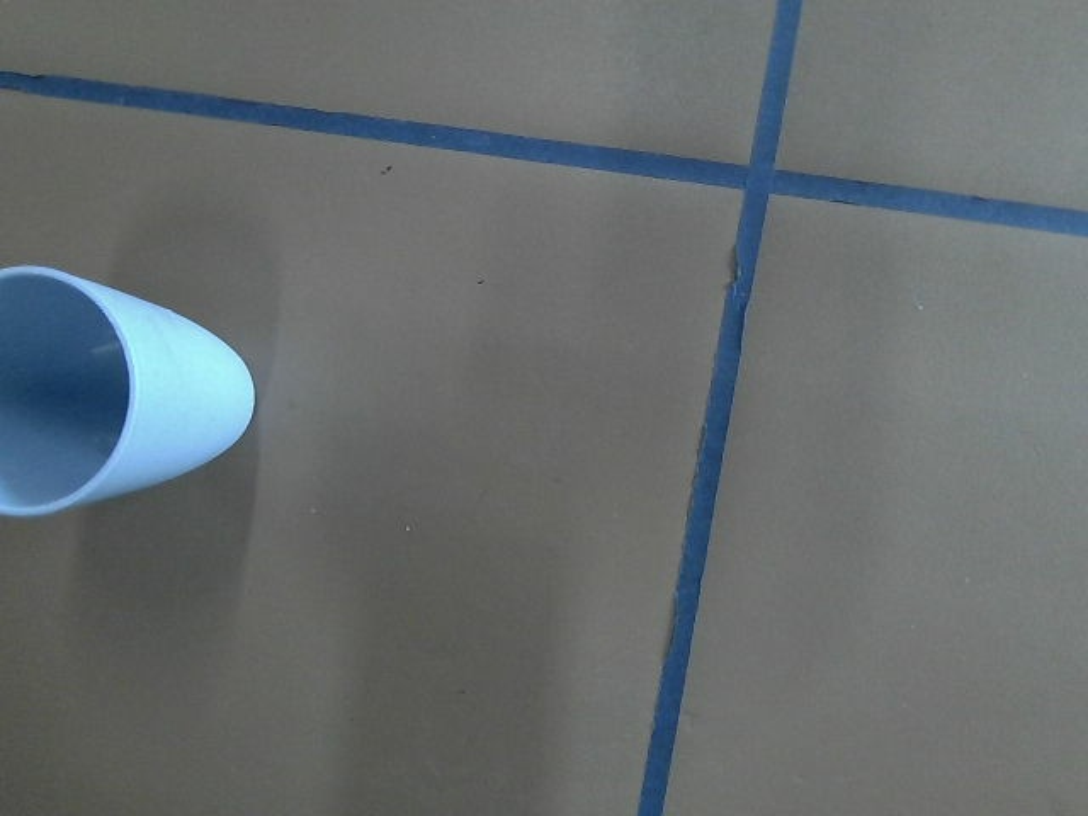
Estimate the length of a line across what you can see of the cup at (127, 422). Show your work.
Real size ≈ 6.6 cm
Endpoints: (127, 294), (127, 492)
Size in pixels = 492 - 294 = 198 px
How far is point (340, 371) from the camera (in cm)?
34.3
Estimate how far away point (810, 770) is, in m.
0.323
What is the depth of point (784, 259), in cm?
32.6
